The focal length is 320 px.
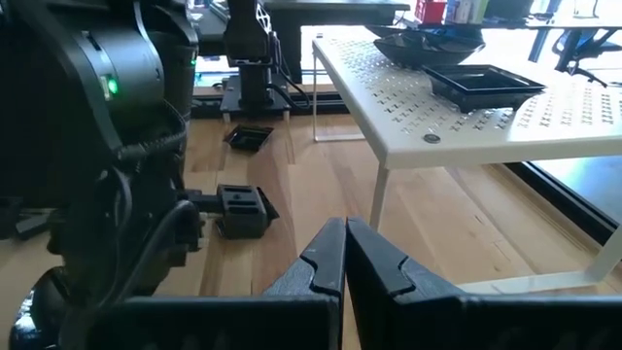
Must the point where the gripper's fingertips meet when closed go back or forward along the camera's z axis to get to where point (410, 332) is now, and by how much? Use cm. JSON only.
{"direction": "back", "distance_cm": 5.9}

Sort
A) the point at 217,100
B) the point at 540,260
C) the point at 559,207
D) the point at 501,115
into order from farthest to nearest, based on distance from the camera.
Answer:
the point at 217,100 > the point at 559,207 > the point at 540,260 > the point at 501,115

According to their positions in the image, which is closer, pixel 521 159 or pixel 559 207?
pixel 521 159

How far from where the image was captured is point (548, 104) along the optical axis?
23.2 cm

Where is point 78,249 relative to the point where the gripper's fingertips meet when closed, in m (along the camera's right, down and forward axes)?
(-0.123, 0.016, 0.037)

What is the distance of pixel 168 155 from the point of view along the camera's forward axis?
0.18 m

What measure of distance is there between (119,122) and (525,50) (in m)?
3.95

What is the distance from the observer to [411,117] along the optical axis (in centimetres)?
20.8

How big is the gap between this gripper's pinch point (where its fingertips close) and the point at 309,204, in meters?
0.27

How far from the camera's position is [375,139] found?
0.19 m

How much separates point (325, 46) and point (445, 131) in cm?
24.9

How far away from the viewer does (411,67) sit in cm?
30.1

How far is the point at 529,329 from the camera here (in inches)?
1.38

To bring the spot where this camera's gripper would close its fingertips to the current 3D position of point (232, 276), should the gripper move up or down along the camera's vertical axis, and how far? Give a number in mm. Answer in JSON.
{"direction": "down", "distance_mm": 74}

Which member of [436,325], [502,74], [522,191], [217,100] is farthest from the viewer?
[217,100]

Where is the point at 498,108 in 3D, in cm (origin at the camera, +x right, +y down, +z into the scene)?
(12.5, -4.6, 21.6)

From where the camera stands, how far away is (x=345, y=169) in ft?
1.44

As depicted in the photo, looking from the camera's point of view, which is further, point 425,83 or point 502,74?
point 425,83

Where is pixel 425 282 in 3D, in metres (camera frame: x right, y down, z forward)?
(0.021, 0.021, 0.062)

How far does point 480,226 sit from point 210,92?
1.901 feet

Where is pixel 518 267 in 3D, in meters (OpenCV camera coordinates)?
(0.193, 0.089, 0.300)

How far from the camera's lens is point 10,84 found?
103 millimetres

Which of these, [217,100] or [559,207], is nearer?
[559,207]

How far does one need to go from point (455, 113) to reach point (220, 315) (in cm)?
21.8

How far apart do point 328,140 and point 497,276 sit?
1.003 ft

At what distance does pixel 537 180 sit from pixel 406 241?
216 mm

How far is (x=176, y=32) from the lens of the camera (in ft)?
0.63
